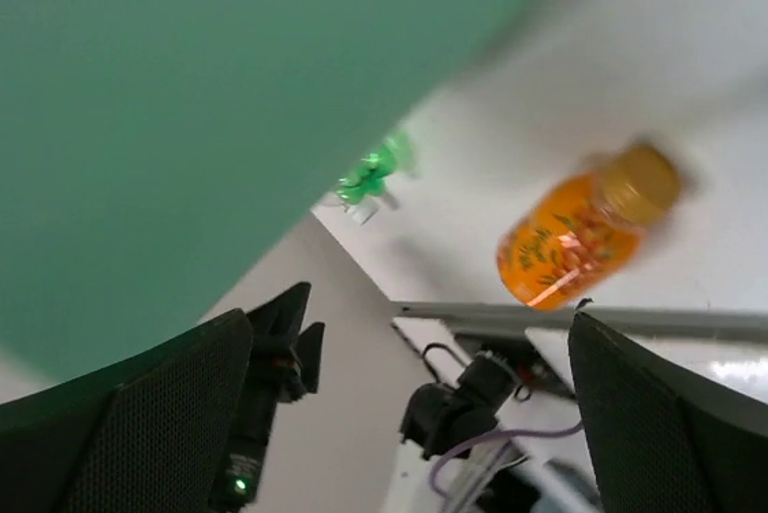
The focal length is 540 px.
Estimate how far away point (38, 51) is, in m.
0.134
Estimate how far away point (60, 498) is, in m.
0.075
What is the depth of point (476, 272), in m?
0.570
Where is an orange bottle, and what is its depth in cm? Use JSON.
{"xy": [576, 237], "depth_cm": 29.8}
